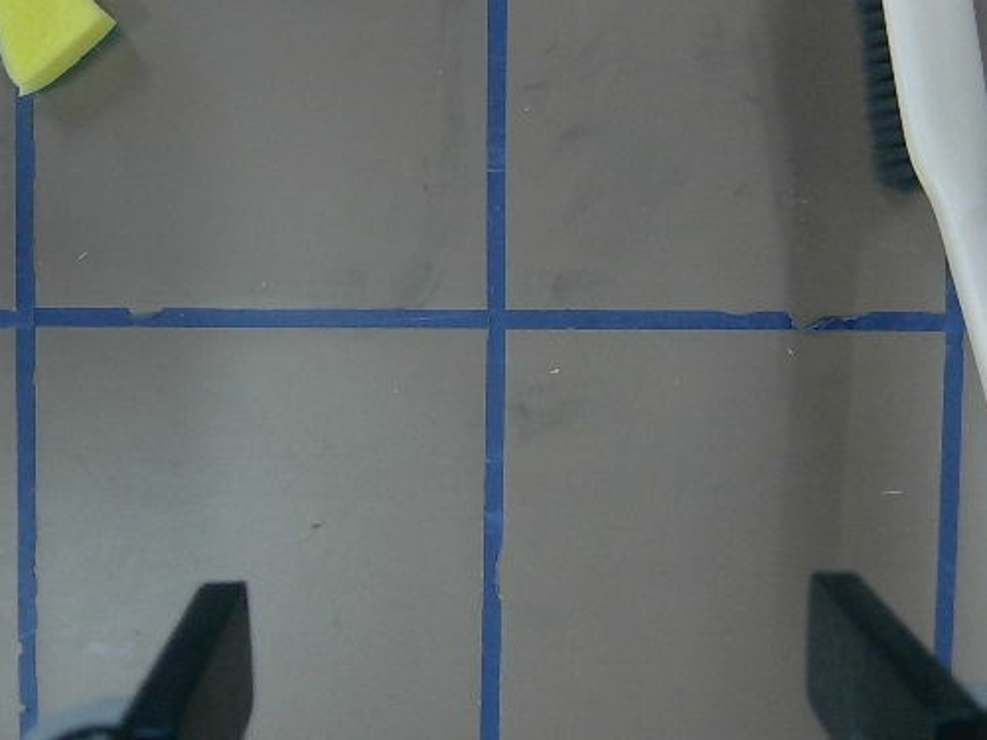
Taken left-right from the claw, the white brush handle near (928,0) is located 20.3 centimeters right.
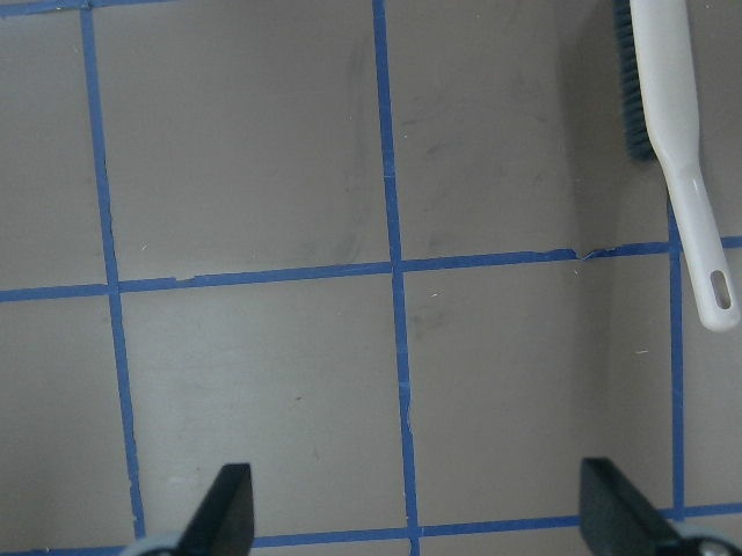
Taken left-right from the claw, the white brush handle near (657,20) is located 19.6 centimeters right.
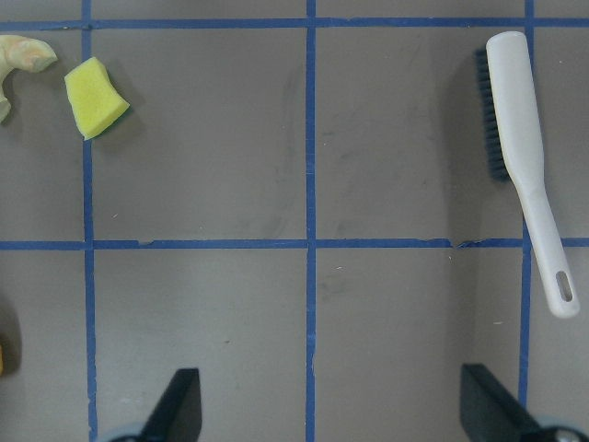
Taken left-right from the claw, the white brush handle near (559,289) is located 22.6 centimeters right.
